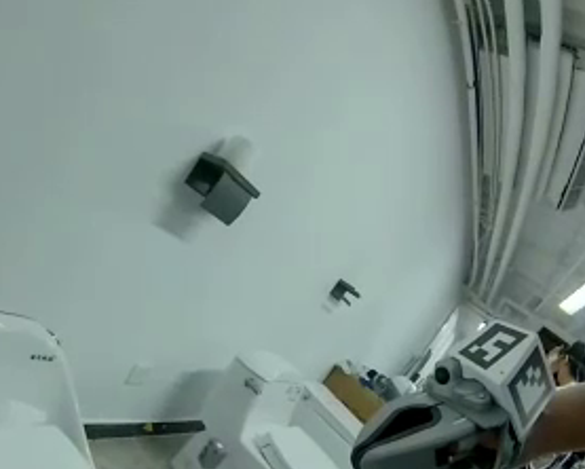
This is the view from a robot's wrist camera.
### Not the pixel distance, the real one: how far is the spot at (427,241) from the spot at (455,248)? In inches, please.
Approximately 37.9 inches.

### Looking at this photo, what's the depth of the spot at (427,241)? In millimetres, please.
Approximately 2610 millimetres.

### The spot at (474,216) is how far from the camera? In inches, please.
Approximately 124.8 inches.

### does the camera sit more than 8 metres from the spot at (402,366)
Nope.

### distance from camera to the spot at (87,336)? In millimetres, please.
Approximately 782 millimetres.

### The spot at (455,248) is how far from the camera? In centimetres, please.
Approximately 335.0 centimetres.

